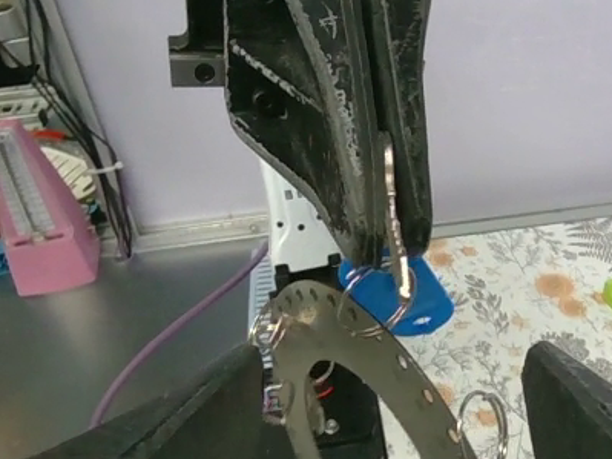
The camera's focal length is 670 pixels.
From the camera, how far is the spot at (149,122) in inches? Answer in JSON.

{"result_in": 33.9}

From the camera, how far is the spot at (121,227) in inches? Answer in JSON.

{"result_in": 35.7}

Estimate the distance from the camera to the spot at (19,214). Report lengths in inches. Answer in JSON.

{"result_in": 32.7}

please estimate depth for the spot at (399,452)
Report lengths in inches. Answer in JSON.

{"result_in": 23.4}

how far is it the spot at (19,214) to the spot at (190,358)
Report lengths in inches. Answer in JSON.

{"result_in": 11.0}

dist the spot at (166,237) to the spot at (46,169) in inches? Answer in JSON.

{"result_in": 6.8}

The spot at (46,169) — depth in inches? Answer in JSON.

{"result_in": 32.5}

